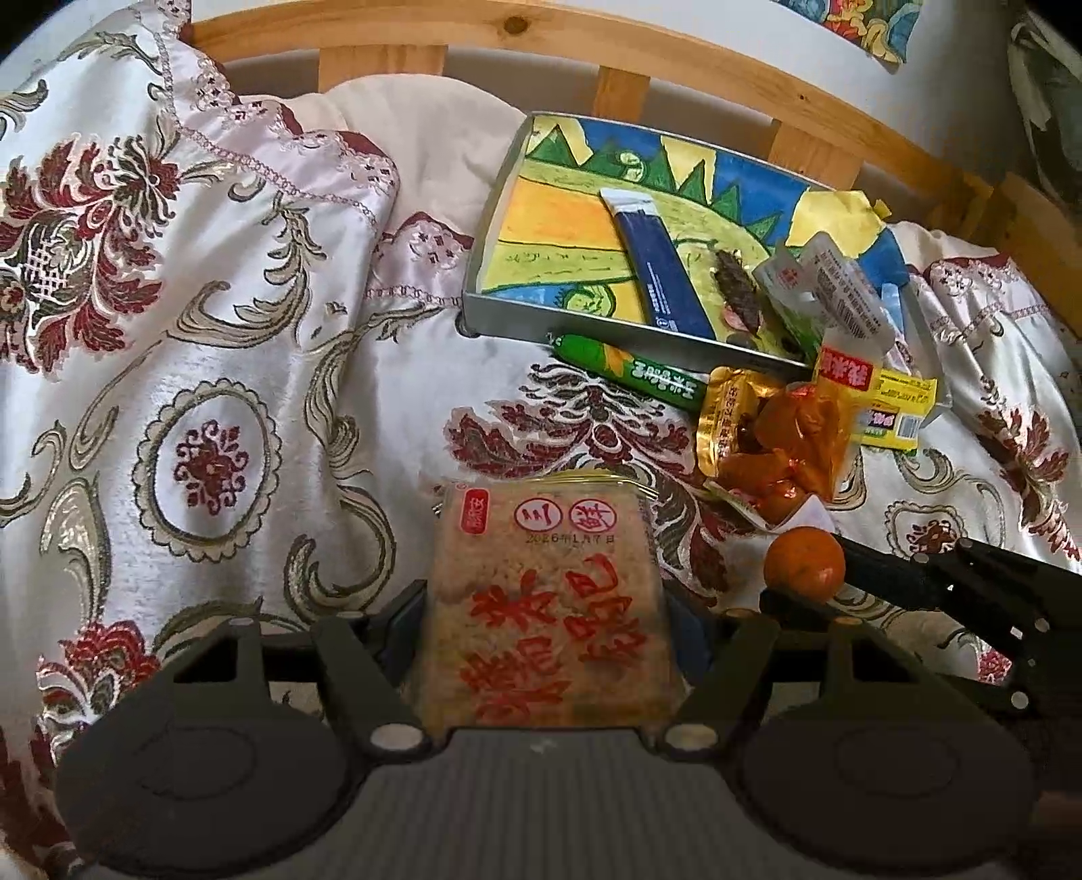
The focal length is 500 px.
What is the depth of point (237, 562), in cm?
16.8
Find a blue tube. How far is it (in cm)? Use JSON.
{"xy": [667, 270], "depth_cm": 32.6}
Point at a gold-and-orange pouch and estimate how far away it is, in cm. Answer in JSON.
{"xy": [771, 446], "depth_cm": 24.4}
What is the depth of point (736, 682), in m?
0.07
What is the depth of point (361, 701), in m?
0.07
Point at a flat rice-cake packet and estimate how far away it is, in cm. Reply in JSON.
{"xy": [552, 596], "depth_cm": 13.0}
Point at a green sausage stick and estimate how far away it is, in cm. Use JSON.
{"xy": [628, 369], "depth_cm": 27.4}
